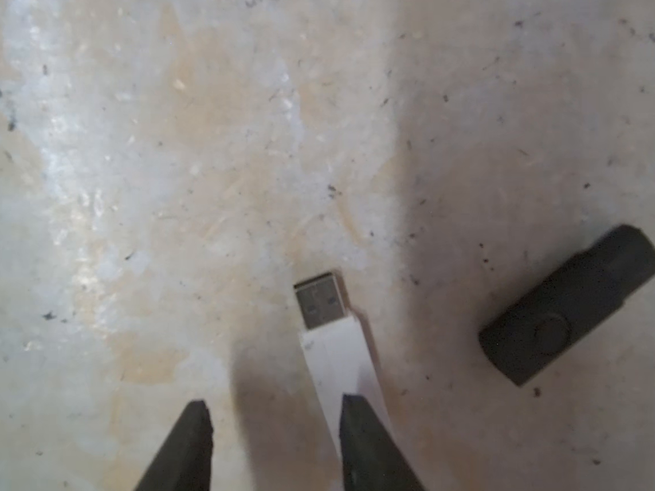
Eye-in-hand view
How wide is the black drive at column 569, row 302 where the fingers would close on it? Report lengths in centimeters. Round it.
2 centimeters
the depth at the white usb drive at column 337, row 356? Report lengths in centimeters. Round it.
11 centimeters
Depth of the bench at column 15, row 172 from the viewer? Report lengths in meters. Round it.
0.10 meters
